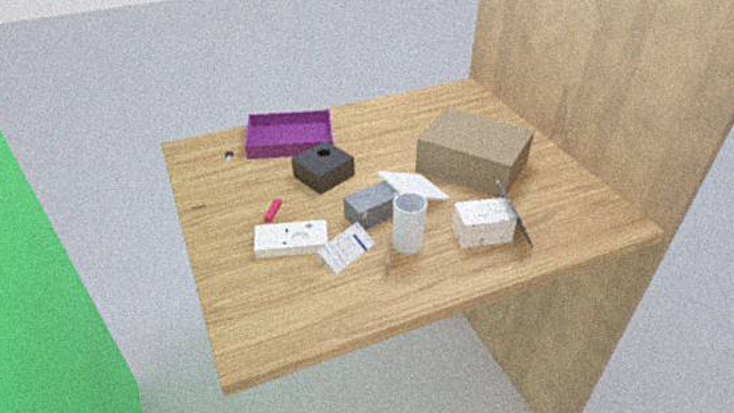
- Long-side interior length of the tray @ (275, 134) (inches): 7.9
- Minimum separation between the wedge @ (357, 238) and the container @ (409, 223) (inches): 1.5
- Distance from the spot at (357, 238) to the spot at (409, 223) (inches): 4.7
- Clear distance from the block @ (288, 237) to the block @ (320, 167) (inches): 4.3
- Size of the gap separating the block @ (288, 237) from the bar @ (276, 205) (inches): 1.2
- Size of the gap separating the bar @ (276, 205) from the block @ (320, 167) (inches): 3.1
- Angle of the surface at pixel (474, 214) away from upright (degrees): 90
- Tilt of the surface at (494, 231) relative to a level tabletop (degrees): 90
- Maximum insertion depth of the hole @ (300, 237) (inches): 0.3
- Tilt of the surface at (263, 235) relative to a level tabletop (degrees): 0
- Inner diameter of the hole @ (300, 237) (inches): 1.4
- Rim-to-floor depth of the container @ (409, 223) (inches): 4.0
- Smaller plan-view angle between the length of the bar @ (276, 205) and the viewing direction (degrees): 14
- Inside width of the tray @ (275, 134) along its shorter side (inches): 5.6
